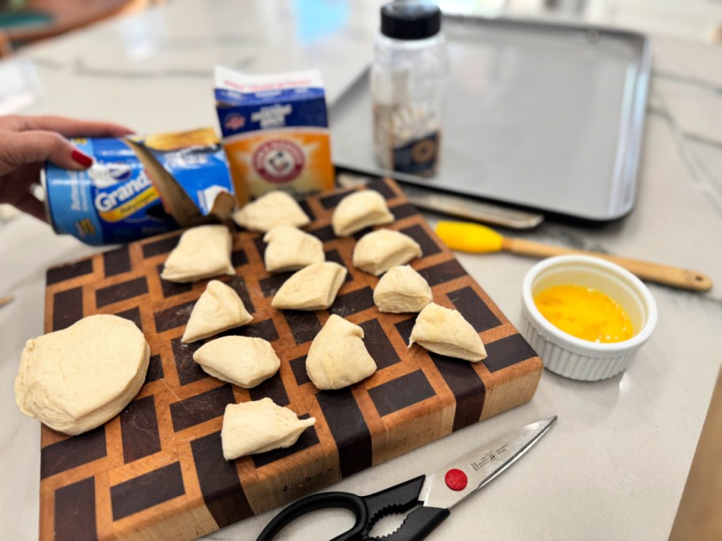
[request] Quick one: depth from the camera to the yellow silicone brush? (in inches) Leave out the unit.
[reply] 19.6
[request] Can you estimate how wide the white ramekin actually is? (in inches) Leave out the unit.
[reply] 3.4
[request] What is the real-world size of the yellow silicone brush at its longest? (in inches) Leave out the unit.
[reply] 8.7
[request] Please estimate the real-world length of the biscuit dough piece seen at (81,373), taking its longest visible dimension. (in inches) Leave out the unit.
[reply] 3.3
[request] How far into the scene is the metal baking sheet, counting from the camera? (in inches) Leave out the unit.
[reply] 25.9
